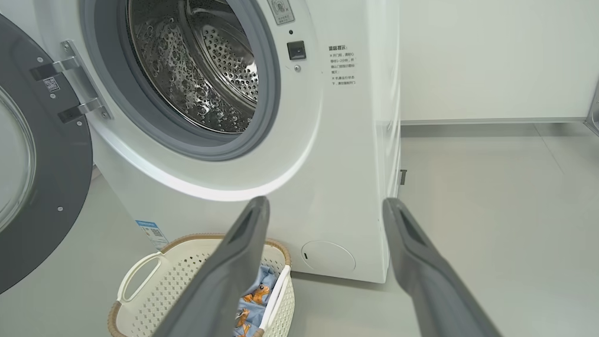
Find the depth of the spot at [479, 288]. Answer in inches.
Around 20.5 inches.
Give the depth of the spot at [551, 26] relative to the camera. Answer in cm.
Around 72.4 centimetres.
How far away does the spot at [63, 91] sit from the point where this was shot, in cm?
Around 46.0 centimetres.
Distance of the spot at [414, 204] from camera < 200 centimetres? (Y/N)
Y.
